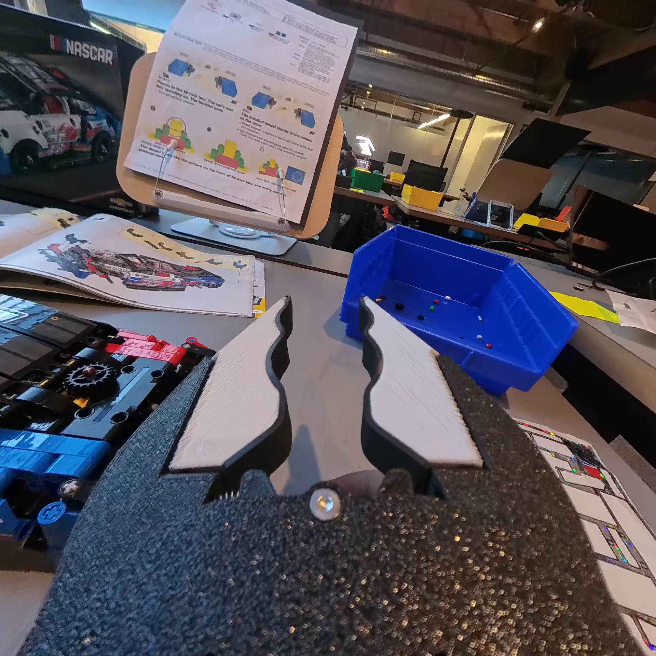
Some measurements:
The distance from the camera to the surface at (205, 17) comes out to 0.46 m.
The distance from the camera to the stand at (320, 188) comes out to 0.48 m.
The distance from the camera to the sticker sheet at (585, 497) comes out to 0.21 m.
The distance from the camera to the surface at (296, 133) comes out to 0.47 m.
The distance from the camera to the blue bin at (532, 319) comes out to 0.31 m.
